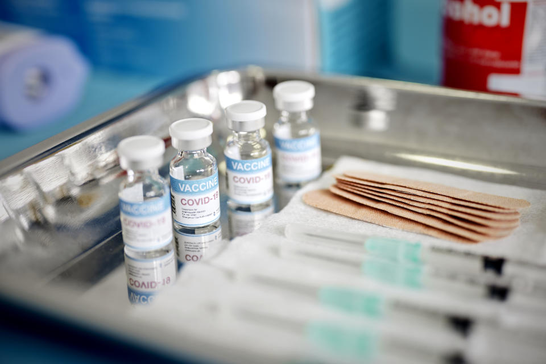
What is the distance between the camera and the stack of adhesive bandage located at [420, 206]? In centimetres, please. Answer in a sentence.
Seen from the camera, the stack of adhesive bandage located at [420, 206] lies at a depth of 30.2 centimetres.
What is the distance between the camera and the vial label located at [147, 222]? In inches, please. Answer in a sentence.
The vial label located at [147, 222] sits 11.1 inches from the camera.
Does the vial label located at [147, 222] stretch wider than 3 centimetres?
no
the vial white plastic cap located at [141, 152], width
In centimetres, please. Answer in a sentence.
The span of the vial white plastic cap located at [141, 152] from edge to edge is 1.4 centimetres.
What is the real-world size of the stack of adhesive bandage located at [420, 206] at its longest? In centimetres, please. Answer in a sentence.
Along its longest axis, the stack of adhesive bandage located at [420, 206] measures 7.2 centimetres.
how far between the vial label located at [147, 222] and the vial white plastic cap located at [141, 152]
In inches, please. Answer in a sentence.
The straight-line distance between the vial label located at [147, 222] and the vial white plastic cap located at [141, 152] is 0.9 inches.
